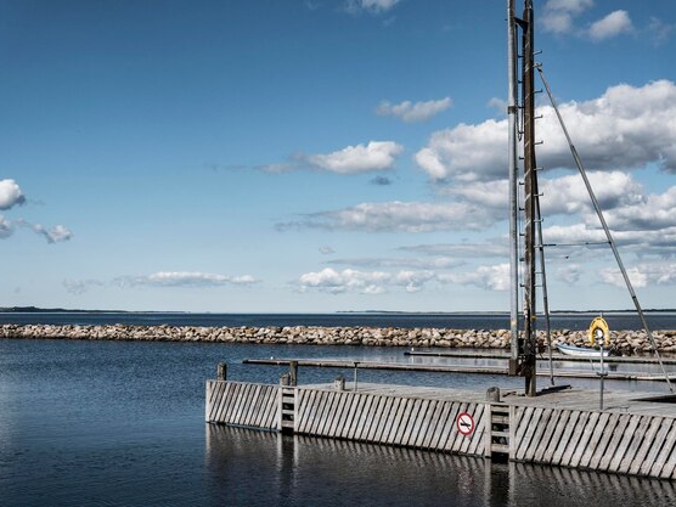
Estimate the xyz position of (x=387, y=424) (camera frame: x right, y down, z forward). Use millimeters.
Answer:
(1750, 6089, 29385)

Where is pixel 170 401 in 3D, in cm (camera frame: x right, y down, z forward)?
(-980, 870, 4870)

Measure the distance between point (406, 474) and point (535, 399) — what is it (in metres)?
5.98

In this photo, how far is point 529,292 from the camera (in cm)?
3014

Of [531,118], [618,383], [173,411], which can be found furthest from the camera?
[618,383]

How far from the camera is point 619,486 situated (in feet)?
74.4

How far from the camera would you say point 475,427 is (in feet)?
88.1

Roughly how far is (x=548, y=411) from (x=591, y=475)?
2.30 metres

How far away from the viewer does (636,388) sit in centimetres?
4886

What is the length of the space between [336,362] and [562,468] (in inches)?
1004

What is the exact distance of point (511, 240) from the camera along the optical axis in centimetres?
3023

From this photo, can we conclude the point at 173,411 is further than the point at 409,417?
Yes

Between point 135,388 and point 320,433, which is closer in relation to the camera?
point 320,433

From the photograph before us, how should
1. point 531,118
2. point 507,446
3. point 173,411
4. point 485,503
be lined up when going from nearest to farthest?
point 485,503, point 507,446, point 531,118, point 173,411

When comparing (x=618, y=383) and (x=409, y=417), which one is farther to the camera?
(x=618, y=383)

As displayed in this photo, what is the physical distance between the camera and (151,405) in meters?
47.1

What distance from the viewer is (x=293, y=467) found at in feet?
88.4

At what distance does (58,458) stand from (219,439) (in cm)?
601

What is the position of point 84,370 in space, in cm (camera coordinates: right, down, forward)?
(-2299, 1059, 7544)

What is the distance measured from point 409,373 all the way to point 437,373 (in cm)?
238

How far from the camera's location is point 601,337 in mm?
25177

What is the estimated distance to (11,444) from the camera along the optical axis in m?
33.6

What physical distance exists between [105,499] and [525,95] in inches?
789
